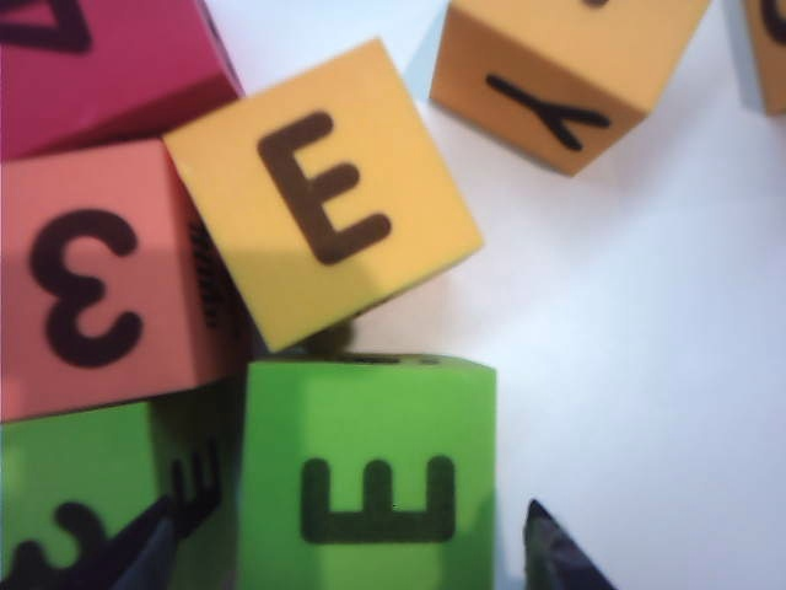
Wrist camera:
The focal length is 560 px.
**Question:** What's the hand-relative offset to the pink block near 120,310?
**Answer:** 1.8 in to the left, 0.9 in up and 1.2 in forward

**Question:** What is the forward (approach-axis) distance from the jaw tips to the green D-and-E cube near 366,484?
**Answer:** 0.6 in

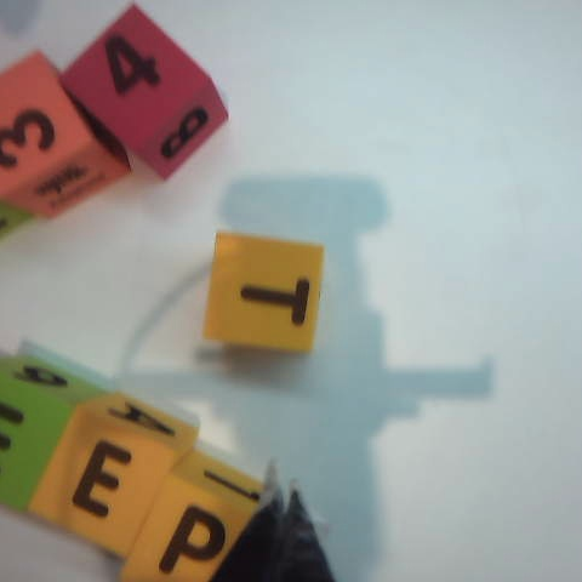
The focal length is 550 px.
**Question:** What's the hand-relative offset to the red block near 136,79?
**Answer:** 3.4 in to the left, 1.2 in up and 8.0 in forward

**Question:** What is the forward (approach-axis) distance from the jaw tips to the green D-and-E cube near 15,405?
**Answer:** 4.7 in

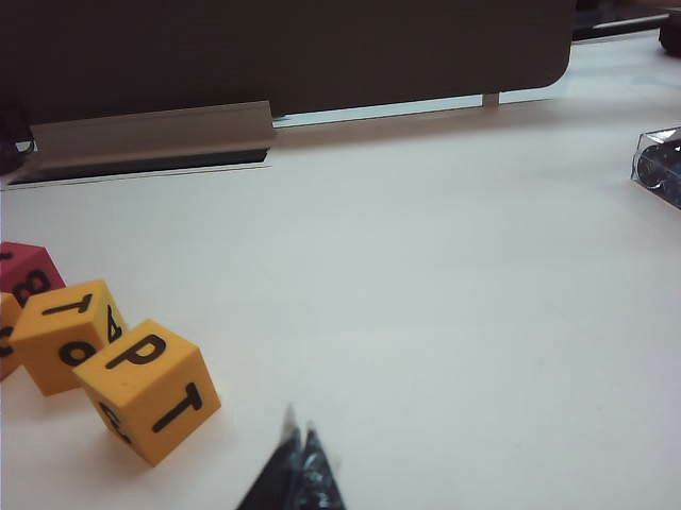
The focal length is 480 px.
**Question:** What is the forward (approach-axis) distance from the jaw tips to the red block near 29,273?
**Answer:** 10.1 in

